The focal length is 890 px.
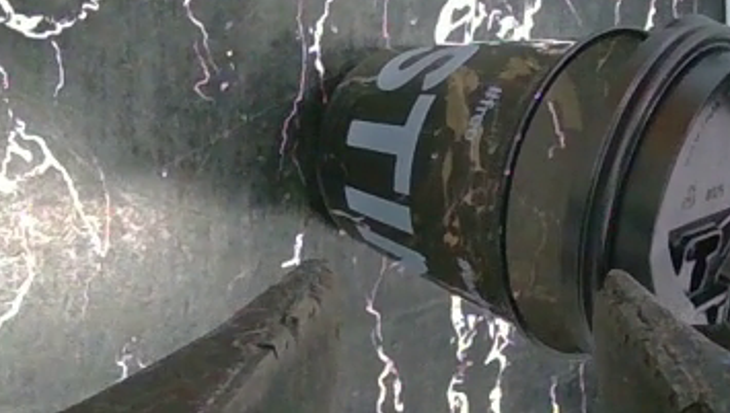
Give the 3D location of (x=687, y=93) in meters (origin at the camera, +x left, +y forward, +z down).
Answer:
(-0.072, 0.191, -0.025)

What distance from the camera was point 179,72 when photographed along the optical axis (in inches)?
9.73

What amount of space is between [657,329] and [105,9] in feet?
0.561

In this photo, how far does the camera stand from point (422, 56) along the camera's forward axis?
0.256 m

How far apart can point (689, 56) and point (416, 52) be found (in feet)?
0.289

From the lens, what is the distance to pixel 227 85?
25.7cm

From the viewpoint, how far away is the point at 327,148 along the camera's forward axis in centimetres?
26.7

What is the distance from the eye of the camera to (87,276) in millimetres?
242

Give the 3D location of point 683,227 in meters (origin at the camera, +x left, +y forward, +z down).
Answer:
(-0.074, 0.199, 0.005)

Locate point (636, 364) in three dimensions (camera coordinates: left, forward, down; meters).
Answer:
(-0.033, 0.105, 0.019)

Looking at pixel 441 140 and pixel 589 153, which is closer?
pixel 589 153

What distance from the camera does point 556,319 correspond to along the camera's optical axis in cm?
20.6

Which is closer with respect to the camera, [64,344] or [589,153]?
[589,153]

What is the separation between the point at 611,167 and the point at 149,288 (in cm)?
13.4

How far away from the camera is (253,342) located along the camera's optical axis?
0.109 m

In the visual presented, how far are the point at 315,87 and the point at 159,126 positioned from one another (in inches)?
2.05

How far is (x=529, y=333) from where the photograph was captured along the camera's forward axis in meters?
0.218

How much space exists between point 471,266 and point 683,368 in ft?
0.414

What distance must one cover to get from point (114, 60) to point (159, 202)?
1.59 inches

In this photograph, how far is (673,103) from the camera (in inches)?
7.53
